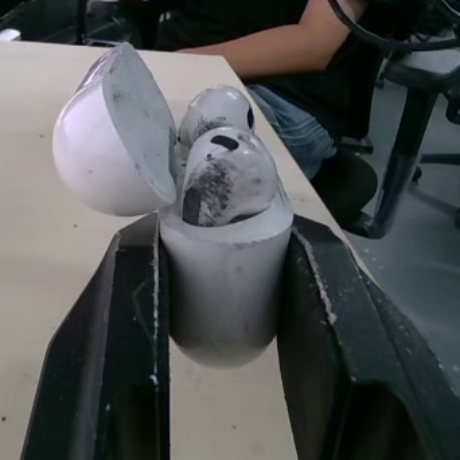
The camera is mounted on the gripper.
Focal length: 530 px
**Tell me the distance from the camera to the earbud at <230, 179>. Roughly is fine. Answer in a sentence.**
That's 7cm.

